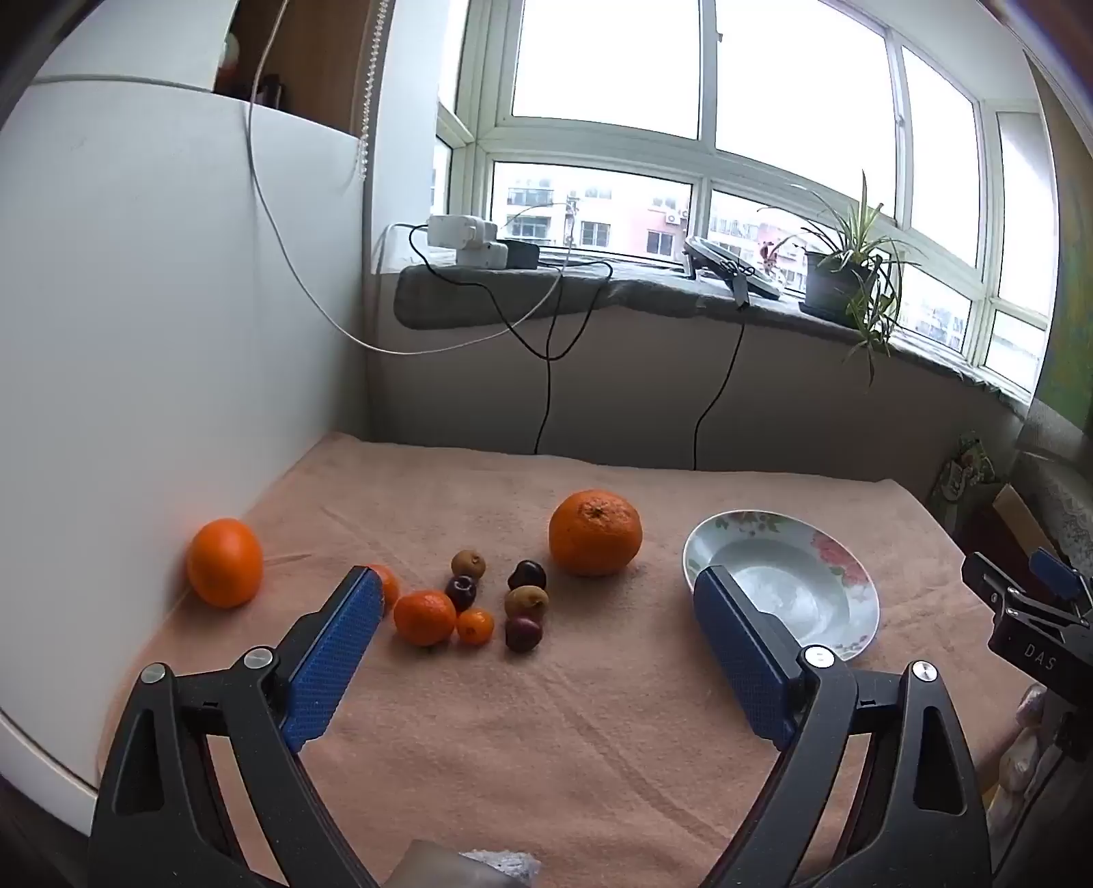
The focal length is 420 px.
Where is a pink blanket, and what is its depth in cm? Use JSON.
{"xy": [605, 753], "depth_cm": 18.8}
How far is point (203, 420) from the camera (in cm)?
25.9
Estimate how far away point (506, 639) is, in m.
0.254
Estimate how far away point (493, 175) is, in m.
1.097
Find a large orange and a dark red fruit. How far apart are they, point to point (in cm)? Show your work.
Large orange: at (593, 525), depth: about 30.0 cm
Dark red fruit: at (461, 590), depth: about 27.8 cm
Offset across the image: about 10.3 cm
Depth offset = 30.0 - 27.8 = 2.2 cm
Total distance = sqrt(offset across the image^2 + depth offset^2) = sqrt(10.3^2 + 2.2^2) = 10.5 cm
